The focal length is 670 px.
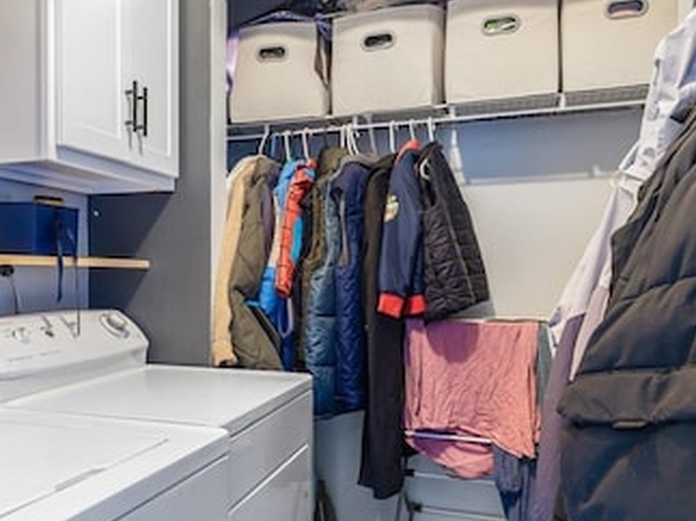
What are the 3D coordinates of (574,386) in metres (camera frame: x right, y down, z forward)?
(0.33, 0.19, 1.11)

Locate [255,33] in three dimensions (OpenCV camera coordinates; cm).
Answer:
(-36, -85, 252)

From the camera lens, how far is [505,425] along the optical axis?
91.5 inches

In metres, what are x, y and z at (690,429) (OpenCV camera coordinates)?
(0.43, 0.22, 0.96)

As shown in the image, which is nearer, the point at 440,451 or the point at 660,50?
the point at 660,50

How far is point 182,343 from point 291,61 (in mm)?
1104

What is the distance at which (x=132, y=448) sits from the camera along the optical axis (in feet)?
3.77

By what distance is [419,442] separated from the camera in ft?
7.88

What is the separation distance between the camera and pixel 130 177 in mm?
2043

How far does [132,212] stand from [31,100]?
0.83 m

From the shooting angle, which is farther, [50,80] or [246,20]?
[246,20]

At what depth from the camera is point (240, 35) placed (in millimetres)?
2546

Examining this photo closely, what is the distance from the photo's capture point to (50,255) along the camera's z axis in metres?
1.84

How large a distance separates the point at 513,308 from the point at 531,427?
0.48m

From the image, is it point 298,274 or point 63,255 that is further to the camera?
point 298,274

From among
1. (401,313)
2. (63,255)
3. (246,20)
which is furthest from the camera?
(246,20)

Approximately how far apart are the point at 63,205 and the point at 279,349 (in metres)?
0.86

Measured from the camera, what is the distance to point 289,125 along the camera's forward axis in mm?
2597

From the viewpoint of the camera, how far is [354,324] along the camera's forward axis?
227 centimetres

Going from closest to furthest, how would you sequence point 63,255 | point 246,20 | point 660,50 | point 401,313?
point 660,50, point 63,255, point 401,313, point 246,20

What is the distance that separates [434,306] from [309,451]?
0.61m

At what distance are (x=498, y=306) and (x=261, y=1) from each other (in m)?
1.55

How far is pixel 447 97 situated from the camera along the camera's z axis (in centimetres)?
242
